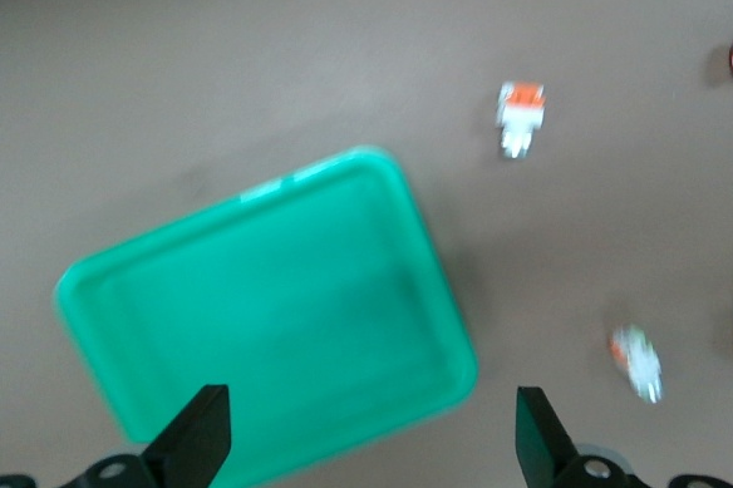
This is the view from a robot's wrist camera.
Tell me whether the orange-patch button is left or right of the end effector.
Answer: right
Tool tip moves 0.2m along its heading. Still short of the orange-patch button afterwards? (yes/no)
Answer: yes
